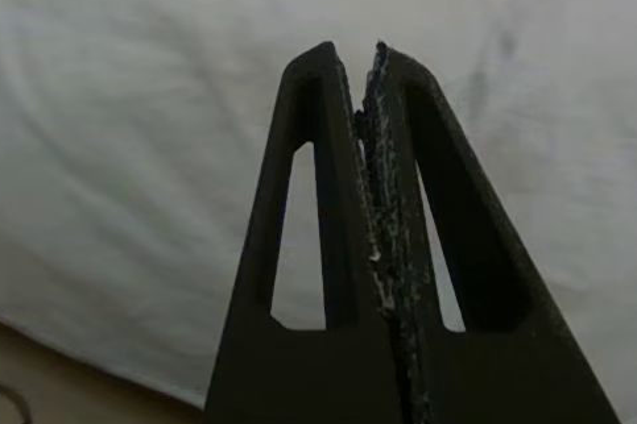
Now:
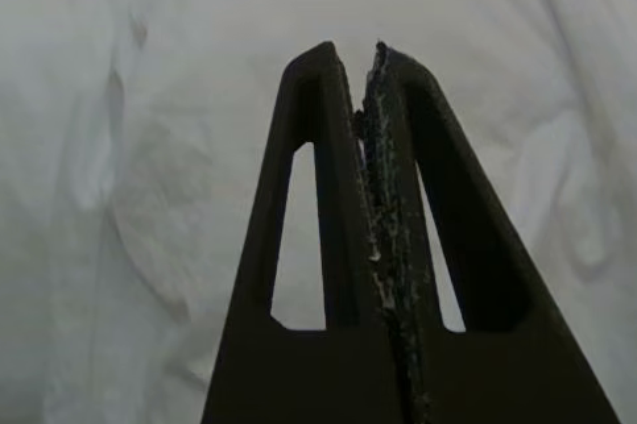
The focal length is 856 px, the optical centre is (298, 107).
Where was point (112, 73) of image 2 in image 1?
[479, 72]
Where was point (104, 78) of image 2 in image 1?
[471, 75]
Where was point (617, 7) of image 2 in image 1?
out of view
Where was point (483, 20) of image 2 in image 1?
out of view
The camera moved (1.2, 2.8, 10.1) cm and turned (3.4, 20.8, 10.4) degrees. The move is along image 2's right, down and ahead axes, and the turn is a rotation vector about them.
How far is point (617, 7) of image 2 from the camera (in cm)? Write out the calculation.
In image 1: out of view, so can't triangulate
Estimated depth: about 49.3 cm
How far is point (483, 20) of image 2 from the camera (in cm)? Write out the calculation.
In image 1: out of view, so can't triangulate
Estimated depth: about 49.8 cm
